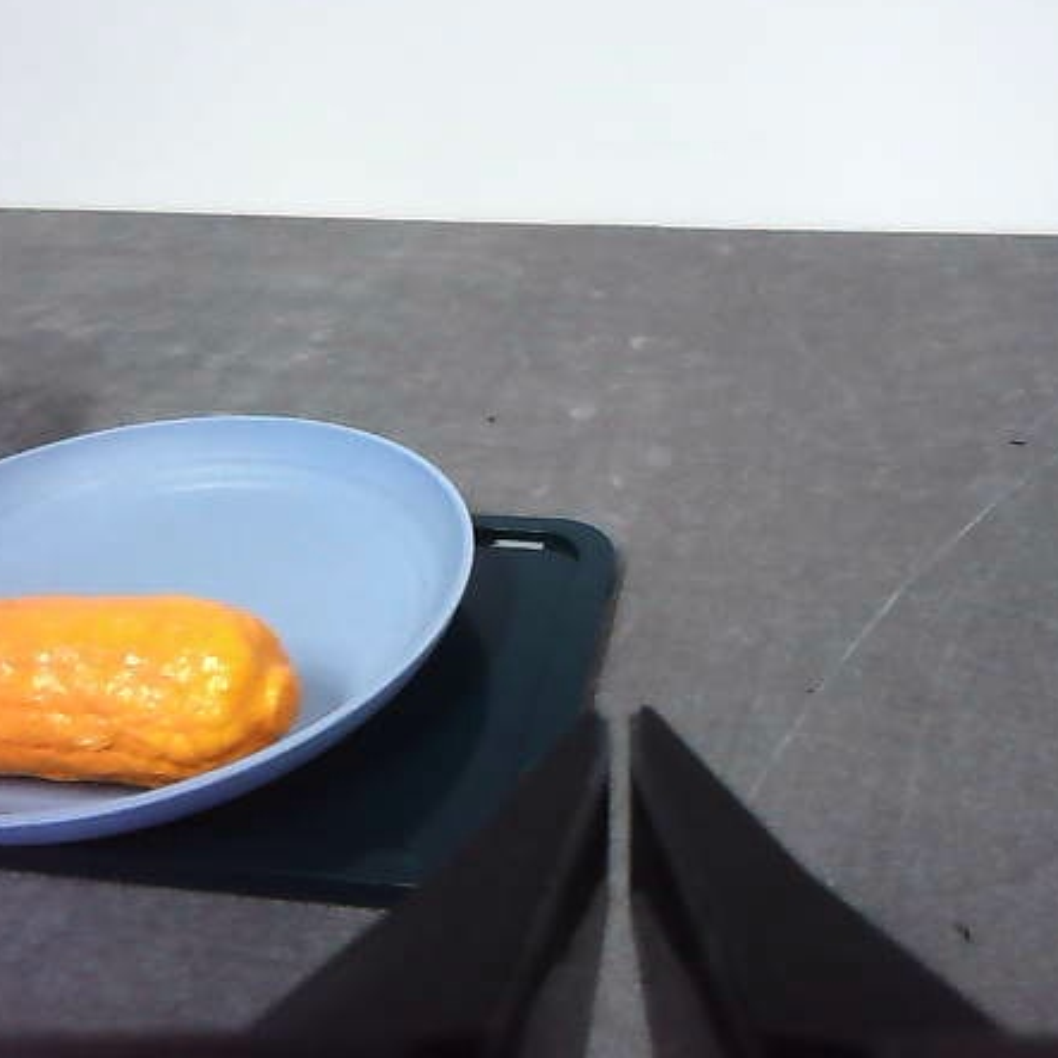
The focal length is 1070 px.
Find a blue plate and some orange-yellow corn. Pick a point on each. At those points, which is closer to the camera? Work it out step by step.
Blue plate: pixel (261, 512), depth: about 38.6 cm
Orange-yellow corn: pixel (58, 689), depth: about 26.1 cm
Comparison: 26.1 < 38.6
Closer to the camera: orange-yellow corn
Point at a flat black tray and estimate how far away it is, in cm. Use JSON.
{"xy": [497, 674], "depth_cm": 32.6}
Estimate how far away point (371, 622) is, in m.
0.34
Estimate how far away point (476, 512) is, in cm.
41.2
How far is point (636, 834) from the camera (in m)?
0.10
